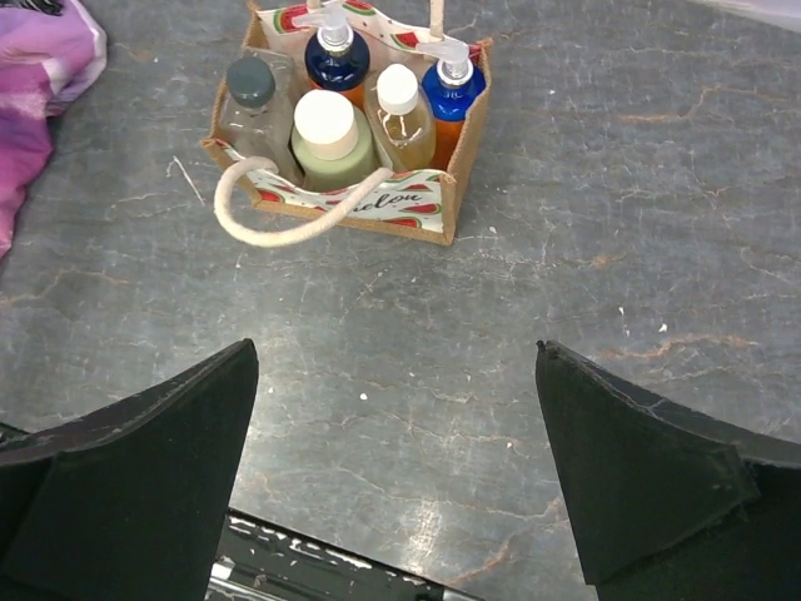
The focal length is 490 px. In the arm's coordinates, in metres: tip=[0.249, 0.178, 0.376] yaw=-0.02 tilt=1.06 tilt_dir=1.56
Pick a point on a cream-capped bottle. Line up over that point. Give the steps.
Cream-capped bottle: at (332, 138)
Going straight down, the gripper lands at: (406, 376)
Offset right in the picture ≈ -0.056 m
Offset up in the picture ≈ 0.182 m
Picture right, in the arm's axes = (cos(yaw), sin(yaw)) = (cos(-0.02), sin(-0.02)) = (1.000, -0.020)
Picture up, in the arm's axes = (-sin(yaw), cos(yaw)) = (0.020, 1.000)
Move = offset right × picture right + offset up × picture up = -0.056 × (1.000, -0.020) + 0.182 × (0.020, 1.000) = (-0.052, 0.183) m
Target = tip + move = (0.249, 0.178) + (-0.052, 0.183) = (0.197, 0.361) m
Length of the move = √((-0.052)² + 0.183²) = 0.190 m
Lined up already (within 0.02 m)? 0.190 ≥ 0.02, so no
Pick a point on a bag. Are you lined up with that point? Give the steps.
Bag: at (416, 203)
Going straight down, the gripper lands at: (406, 376)
Offset right in the picture ≈ 0.011 m
Offset up in the picture ≈ 0.161 m
Picture right, in the arm's axes = (cos(yaw), sin(yaw)) = (cos(-0.02), sin(-0.02)) = (1.000, -0.020)
Picture up, in the arm's axes = (-sin(yaw), cos(yaw)) = (0.020, 1.000)
Move = offset right × picture right + offset up × picture up = 0.011 × (1.000, -0.020) + 0.161 × (0.020, 1.000) = (0.014, 0.161) m
Target = tip + move = (0.249, 0.178) + (0.014, 0.161) = (0.263, 0.339) m
Length of the move = √(0.014² + 0.161²) = 0.162 m
Lined up (within 0.02 m)? 0.162 ≥ 0.02, so no
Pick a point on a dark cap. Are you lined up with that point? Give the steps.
Dark cap: at (248, 78)
Going straight down, the gripper lands at: (406, 376)
Offset right in the picture ≈ -0.115 m
Offset up in the picture ≈ 0.220 m
Picture right, in the arm's axes = (cos(yaw), sin(yaw)) = (cos(-0.02), sin(-0.02)) = (1.000, -0.020)
Picture up, in the arm's axes = (-sin(yaw), cos(yaw)) = (0.020, 1.000)
Move = offset right × picture right + offset up × picture up = -0.115 × (1.000, -0.020) + 0.220 × (0.020, 1.000) = (-0.111, 0.222) m
Target = tip + move = (0.249, 0.178) + (-0.111, 0.222) = (0.138, 0.400) m
Length of the move = √((-0.111)² + 0.222²) = 0.248 m
Lined up (within 0.02 m)? 0.248 ≥ 0.02, so no
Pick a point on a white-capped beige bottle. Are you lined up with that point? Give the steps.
White-capped beige bottle: at (396, 105)
Going straight down, the gripper lands at: (406, 376)
Offset right in the picture ≈ -0.005 m
Offset up in the picture ≈ 0.199 m
Picture right, in the arm's axes = (cos(yaw), sin(yaw)) = (cos(-0.02), sin(-0.02)) = (1.000, -0.020)
Picture up, in the arm's axes = (-sin(yaw), cos(yaw)) = (0.020, 1.000)
Move = offset right × picture right + offset up × picture up = -0.005 × (1.000, -0.020) + 0.199 × (0.020, 1.000) = (-0.001, 0.199) m
Target = tip + move = (0.249, 0.178) + (-0.001, 0.199) = (0.248, 0.377) m
Length of the move = √((-0.001)² + 0.199²) = 0.199 m
Lined up (within 0.02 m)? 0.199 ≥ 0.02, so no
